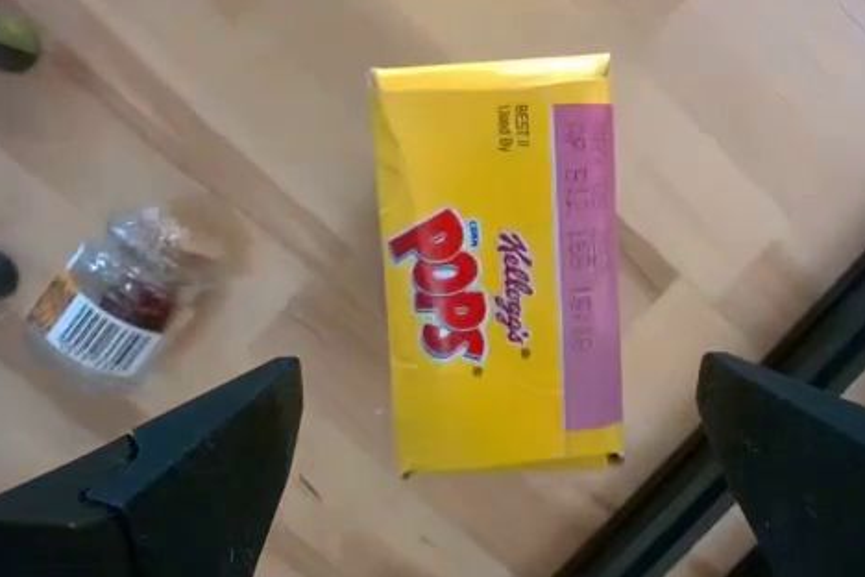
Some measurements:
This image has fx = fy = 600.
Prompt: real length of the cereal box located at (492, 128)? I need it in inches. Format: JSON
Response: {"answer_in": 2.7}

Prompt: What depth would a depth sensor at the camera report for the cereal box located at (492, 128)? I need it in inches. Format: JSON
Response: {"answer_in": 3.8}

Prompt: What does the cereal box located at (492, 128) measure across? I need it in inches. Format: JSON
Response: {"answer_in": 1.5}

